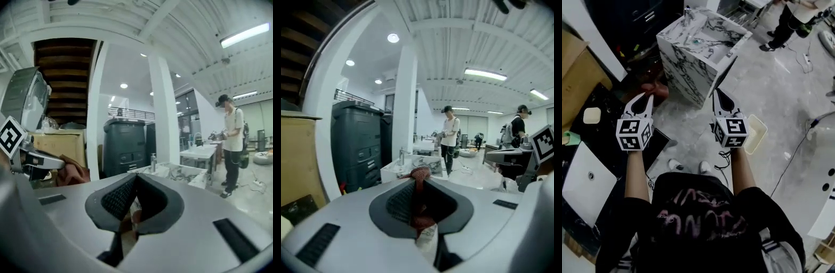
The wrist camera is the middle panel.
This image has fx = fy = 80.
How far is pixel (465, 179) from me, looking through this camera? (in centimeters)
It's roughly 160.6 centimeters from the lens.

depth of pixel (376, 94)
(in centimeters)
I'd say 715.6 centimeters.

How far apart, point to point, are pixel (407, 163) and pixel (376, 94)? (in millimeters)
It comes to 8780 millimeters.

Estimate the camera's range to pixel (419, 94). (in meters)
6.138 meters from the camera.

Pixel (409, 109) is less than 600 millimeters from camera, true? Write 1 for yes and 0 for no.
0

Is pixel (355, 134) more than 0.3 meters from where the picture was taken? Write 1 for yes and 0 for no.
1

